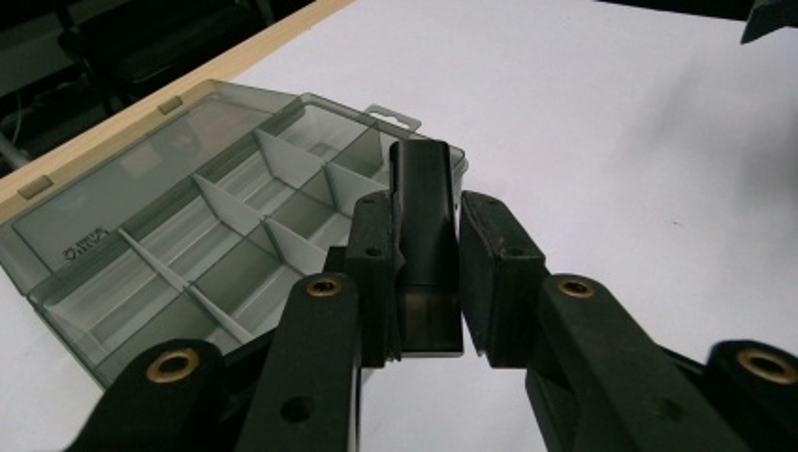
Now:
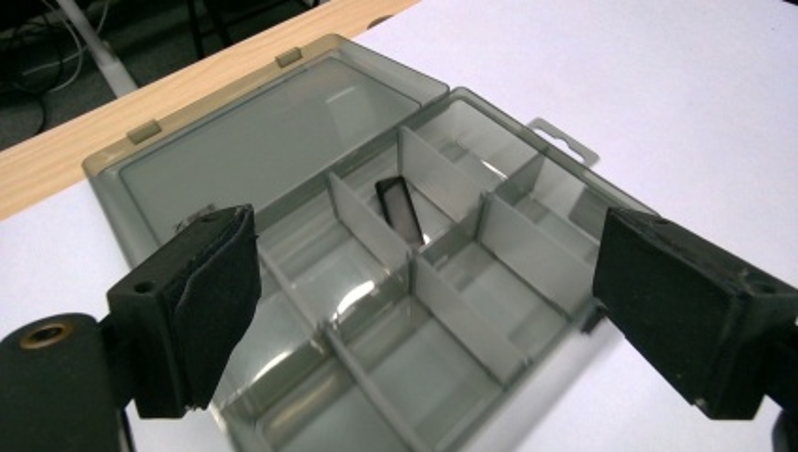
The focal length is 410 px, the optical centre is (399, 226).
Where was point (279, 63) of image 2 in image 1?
[161, 111]
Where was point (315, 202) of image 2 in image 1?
[191, 206]
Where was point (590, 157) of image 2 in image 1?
[414, 124]
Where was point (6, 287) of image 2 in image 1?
out of view
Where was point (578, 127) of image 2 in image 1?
[422, 112]
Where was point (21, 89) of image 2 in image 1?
out of view
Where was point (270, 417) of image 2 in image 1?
hidden
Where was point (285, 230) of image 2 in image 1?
[170, 236]
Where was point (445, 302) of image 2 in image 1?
[300, 252]
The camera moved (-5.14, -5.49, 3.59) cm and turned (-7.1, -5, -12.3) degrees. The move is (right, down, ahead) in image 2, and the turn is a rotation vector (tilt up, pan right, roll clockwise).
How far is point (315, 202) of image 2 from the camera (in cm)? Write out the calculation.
Match in image 1: (191, 206)
Lens distortion: small
With the camera's turn undone = (191, 206) rotated by (7.1, 5, 12.3) degrees = (244, 117)
Shift in y = 117 - 202 = -85 px
Pixels from centre = 117 - 226 = -109 px
Depth = (focal length × move down - pixels from centre × move ahead) / shift = (410 × (-5.49) - (-109) × 3.59) / (-85) = (-2250.9 - (-391.31)) / (-85) = -1859.59 / (-85) = 21.9 cm
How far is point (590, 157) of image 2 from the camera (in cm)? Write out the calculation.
Match in image 1: (414, 124)
Lens distortion: small
With the camera's turn undone = (414, 124) rotated by (7.1, 5, 12.3) degrees = (479, 77)
Shift in x = 479 - 590 = -111 px
Pixels from centre = 479 - 399 = 80 px
Depth = (focal length × move right - pixels from centre × move ahead) / shift = (410 × (-5.14) - 80 × 3.59) / (-111) = (-2107.4 - 287.2) / (-111) = -2394.6 / (-111) = 21.6 cm
